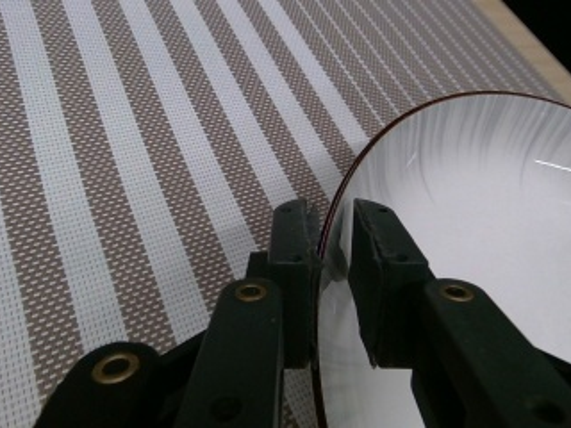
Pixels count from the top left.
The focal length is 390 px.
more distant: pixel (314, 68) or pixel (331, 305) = pixel (314, 68)
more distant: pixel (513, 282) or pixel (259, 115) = pixel (259, 115)
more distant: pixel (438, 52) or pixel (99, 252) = pixel (438, 52)
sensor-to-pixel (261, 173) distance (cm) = 14.6
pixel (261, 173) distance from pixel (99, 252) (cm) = 6.1
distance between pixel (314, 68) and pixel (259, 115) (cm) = 4.5
